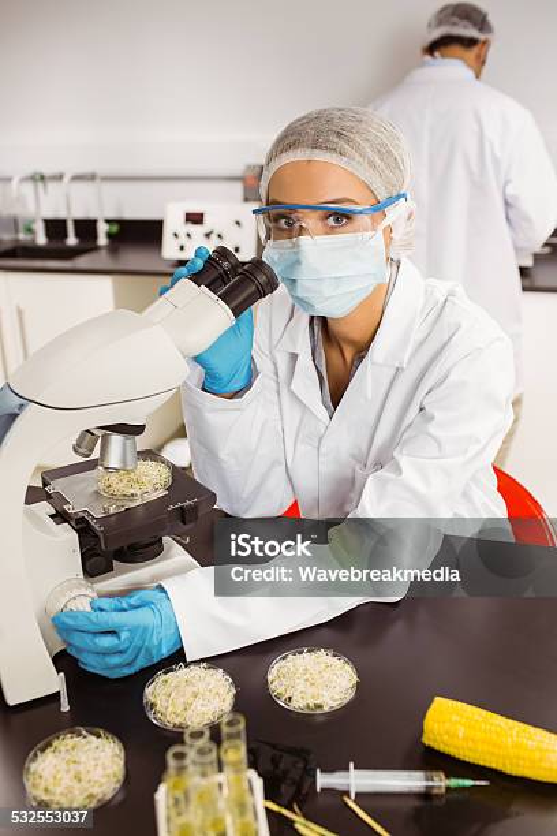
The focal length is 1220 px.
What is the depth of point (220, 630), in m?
1.25
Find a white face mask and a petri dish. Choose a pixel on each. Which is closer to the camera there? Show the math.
White face mask: pixel (331, 269), depth ≈ 150.1 cm
Petri dish: pixel (75, 769), depth ≈ 109.2 cm
Compare the depths: 109.2 < 150.1
Closer: petri dish
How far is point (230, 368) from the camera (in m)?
1.52
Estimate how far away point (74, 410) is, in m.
1.12
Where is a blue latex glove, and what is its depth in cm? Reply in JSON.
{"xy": [227, 346], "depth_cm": 148.5}
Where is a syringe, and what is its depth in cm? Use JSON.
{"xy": [392, 782], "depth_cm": 108.8}
